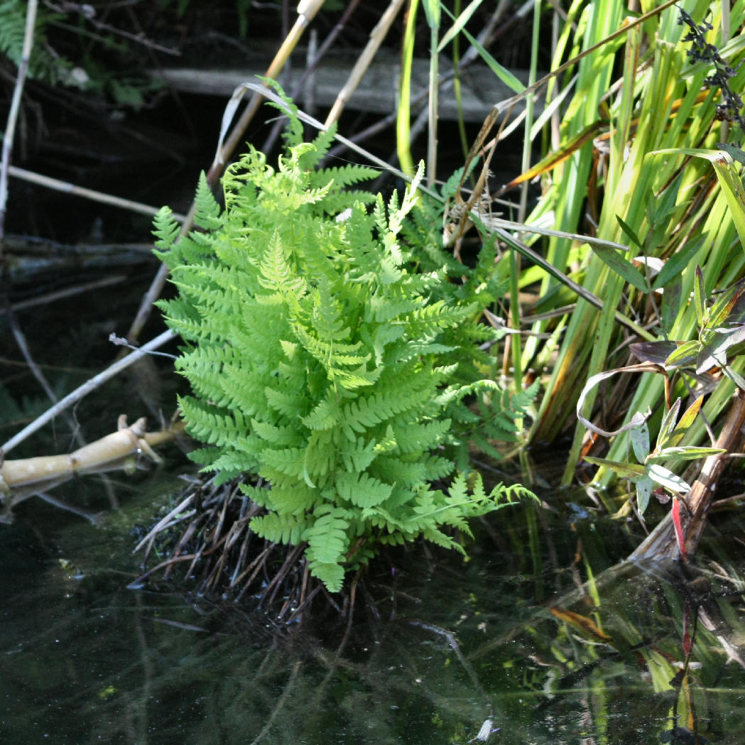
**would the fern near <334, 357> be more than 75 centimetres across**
Nope.

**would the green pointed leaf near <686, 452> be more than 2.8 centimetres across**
Nope.

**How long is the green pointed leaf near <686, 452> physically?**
9 centimetres.

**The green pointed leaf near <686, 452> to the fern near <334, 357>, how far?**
41 centimetres.

